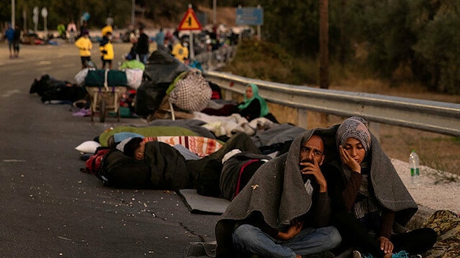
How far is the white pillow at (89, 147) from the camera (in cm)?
1465.6
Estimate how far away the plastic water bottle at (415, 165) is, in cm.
1154.7
